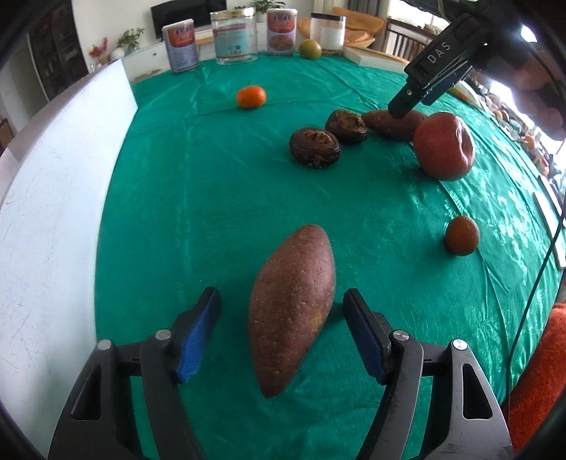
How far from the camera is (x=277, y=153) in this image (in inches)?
7.24

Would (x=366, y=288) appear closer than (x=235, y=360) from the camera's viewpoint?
No

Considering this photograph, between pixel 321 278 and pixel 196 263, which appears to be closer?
pixel 321 278

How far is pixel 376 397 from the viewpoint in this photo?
3.58 inches

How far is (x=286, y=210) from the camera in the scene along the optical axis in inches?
6.04

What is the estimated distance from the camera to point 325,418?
87 mm

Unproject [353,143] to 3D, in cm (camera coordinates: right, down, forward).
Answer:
(7.0, -8.6, 18.9)

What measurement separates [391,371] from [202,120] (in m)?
0.27

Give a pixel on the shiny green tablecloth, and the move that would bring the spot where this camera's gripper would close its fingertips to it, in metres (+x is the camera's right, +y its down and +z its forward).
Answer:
(212, 177), offset (-0.055, -0.081, 0.039)

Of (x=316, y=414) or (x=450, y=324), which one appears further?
(x=450, y=324)

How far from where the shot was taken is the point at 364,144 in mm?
196

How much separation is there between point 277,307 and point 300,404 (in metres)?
0.06

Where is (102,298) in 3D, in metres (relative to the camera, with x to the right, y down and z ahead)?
(-0.130, 0.047, 0.115)

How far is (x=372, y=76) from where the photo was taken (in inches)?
12.76

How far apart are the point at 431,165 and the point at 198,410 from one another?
0.26m

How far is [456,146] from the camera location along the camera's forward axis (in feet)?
0.42

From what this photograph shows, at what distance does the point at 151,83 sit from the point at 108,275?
1.364ft

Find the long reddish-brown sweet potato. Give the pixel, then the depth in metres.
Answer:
(292, 308), 0.090 metres

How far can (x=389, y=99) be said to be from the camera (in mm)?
267
